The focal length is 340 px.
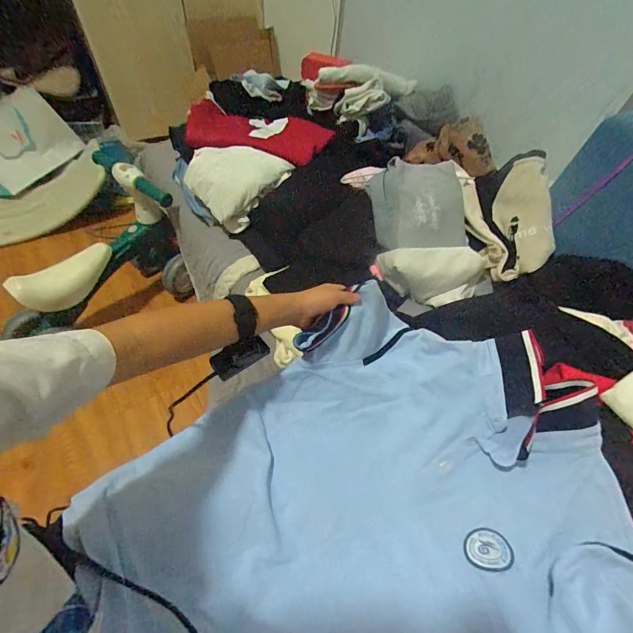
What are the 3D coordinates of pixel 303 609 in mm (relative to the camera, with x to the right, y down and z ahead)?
(-15, 322, 375)

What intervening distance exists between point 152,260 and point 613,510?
1.204 m

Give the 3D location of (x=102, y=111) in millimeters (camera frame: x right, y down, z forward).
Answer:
(-1000, -958, 1594)

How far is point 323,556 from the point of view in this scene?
41.1 centimetres

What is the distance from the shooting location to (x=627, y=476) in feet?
1.351

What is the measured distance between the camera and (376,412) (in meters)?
0.505

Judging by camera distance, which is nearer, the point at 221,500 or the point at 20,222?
the point at 221,500

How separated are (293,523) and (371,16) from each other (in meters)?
1.312

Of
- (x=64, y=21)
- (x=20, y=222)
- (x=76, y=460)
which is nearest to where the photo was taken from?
(x=76, y=460)

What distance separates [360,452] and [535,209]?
0.537 m

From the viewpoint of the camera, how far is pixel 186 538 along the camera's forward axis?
401 millimetres

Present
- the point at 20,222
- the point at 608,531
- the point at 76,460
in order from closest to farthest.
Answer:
the point at 608,531 < the point at 76,460 < the point at 20,222

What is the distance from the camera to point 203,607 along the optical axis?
1.204 feet

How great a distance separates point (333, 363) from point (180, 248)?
0.809 metres

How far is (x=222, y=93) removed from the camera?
95.6 cm

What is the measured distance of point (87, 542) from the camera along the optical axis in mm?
376

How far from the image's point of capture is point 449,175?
632mm

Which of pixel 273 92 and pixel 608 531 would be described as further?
pixel 273 92

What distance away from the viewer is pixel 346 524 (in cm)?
43.5

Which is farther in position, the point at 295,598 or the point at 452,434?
the point at 452,434

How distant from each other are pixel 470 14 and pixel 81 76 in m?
1.516

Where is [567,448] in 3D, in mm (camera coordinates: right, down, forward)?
(309, 162, 420)

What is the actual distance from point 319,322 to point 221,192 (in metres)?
0.455
